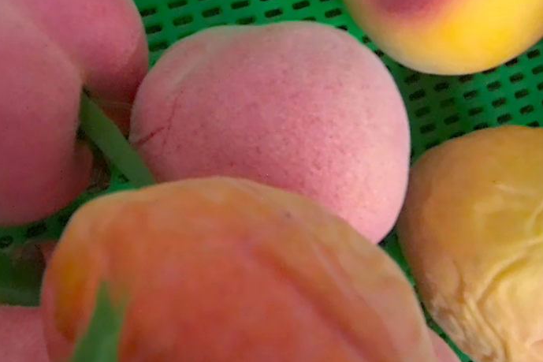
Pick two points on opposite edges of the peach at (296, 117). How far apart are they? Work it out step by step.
Real size: about 6.5 cm
Edge pixels: (148, 75), (409, 150)
Apparent size = sqrt((409 - 148)^2 + (150 - 75)^2) = 272 px
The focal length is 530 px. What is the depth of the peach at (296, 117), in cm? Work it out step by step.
Distance from the camera = focal length * real size / apparent size = 530 * 6.5 / 272 = 12.7 cm
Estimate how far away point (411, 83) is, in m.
0.214
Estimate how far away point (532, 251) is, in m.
0.144
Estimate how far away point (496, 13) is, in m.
0.147
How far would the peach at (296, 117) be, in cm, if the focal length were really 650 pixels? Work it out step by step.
Distance from the camera = focal length * real size / apparent size = 650 * 6.5 / 272 = 15.5 cm
